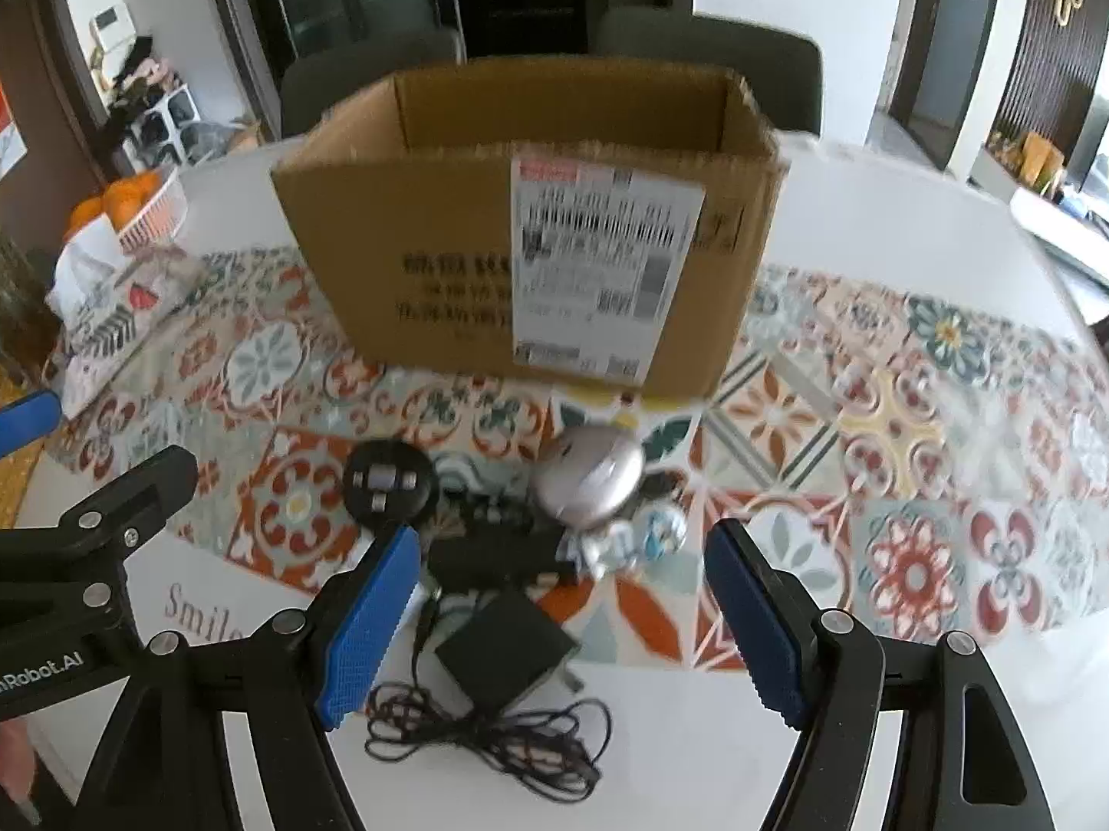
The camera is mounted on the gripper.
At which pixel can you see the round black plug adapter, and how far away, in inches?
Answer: [388, 484], 9.1 in
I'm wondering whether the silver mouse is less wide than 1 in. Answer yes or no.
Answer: No.
